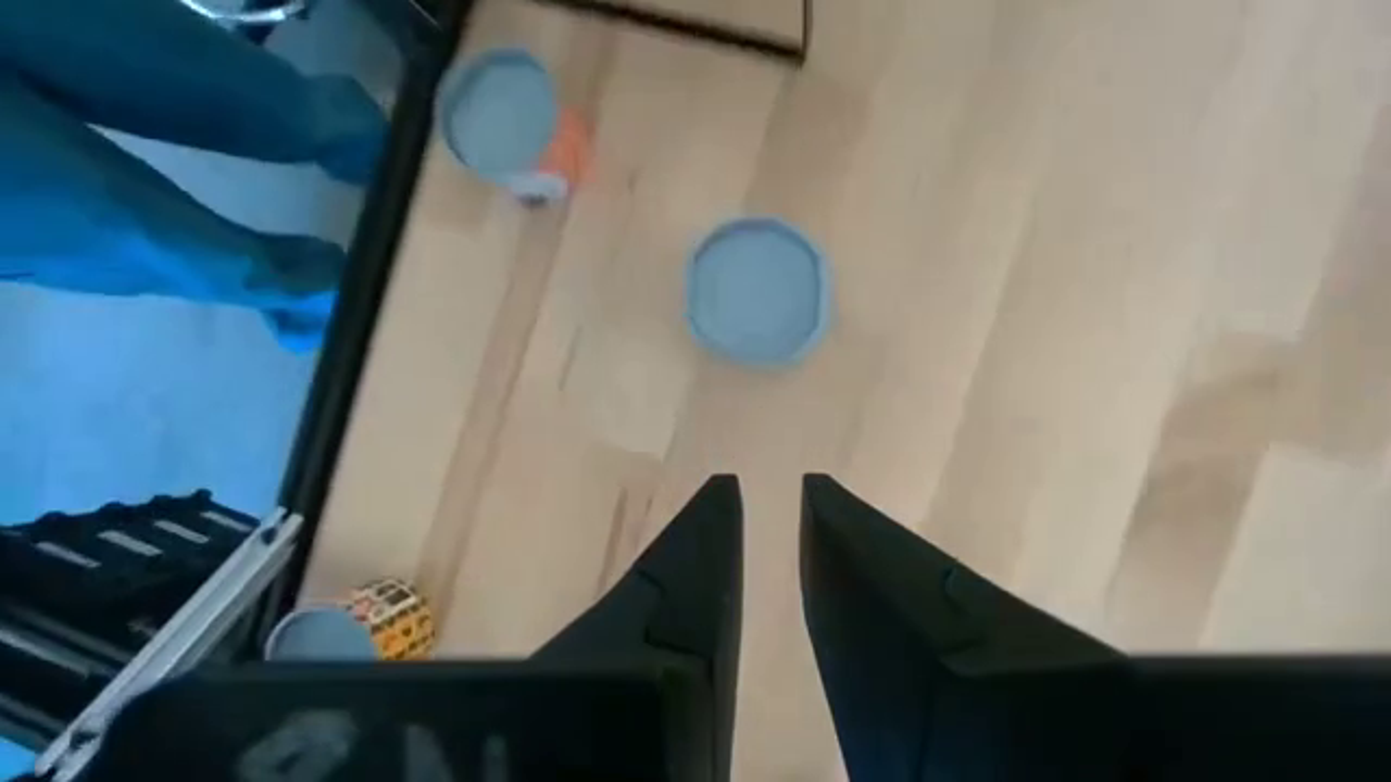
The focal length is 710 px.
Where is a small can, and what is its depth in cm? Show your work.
Position in the image: (514, 133)
Edge pixels: (466, 164), (558, 98)
Size in pixels = sqrt((558 - 466)^2 + (164 - 98)^2) = 113 px
Actual size: about 5.6 cm
Distance = focal length * actual size / size in pixels = 710 * 5.6 / 113 = 35.2 cm
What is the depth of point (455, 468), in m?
0.404
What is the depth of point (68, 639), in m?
0.420
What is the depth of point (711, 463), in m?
0.381
